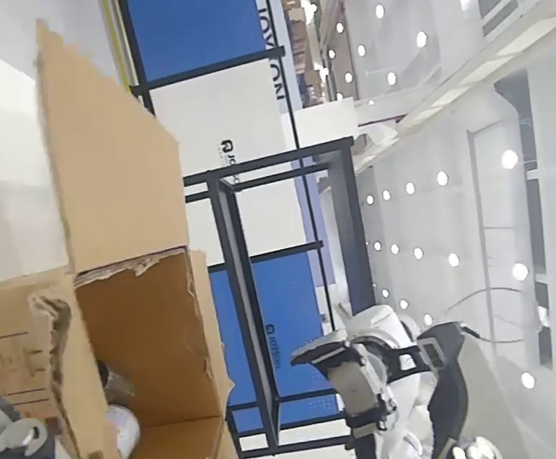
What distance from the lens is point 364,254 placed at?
1068mm

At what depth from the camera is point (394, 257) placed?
648.5cm

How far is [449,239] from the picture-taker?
5997 mm

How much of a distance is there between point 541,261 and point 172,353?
5.432m

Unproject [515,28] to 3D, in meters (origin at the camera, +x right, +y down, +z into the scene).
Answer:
(2.248, -1.885, 4.314)

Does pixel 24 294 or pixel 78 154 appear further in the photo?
pixel 78 154

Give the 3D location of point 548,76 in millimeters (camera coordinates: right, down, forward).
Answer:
(2827, -1580, 4678)

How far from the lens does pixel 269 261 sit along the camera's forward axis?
328.8cm

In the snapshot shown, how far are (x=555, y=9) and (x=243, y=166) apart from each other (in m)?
4.299

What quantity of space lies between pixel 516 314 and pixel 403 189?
2.365 meters

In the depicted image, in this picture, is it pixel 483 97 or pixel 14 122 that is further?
pixel 483 97

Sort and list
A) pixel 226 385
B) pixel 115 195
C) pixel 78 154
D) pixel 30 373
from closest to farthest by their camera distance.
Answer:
pixel 30 373 → pixel 78 154 → pixel 115 195 → pixel 226 385

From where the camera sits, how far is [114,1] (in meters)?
3.193

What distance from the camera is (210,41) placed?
3209 mm

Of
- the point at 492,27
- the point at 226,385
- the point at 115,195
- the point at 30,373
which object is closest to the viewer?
the point at 30,373

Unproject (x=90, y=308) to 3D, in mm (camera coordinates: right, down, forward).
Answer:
(-235, 95, 489)

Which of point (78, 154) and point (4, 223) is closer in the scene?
point (78, 154)

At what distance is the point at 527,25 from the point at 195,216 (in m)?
3.580

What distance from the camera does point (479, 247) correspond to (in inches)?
218.23

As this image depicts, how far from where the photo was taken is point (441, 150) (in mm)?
5960

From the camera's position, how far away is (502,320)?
5270 mm

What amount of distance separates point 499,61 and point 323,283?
3.220m

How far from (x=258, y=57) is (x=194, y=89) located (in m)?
0.512
